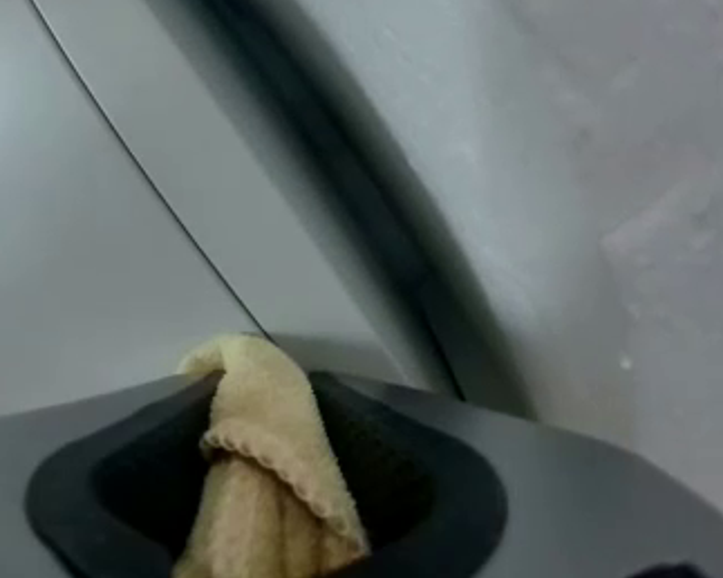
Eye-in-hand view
Operator: Give me the range from the camera to the door at (10,169). Give it in cm. Tell me briefly.
Robot: Maybe 7.0 cm.
Operator: Depth estimate for the surface at (124,119), please. Give it in cm. Tell me briefly.
Robot: Roughly 7.1 cm.
Operator: Length of the straight line joining the cloth at (258,491) and the surface at (21,207), in cm? Tell me briefly.
Robot: Looks like 12.1 cm.
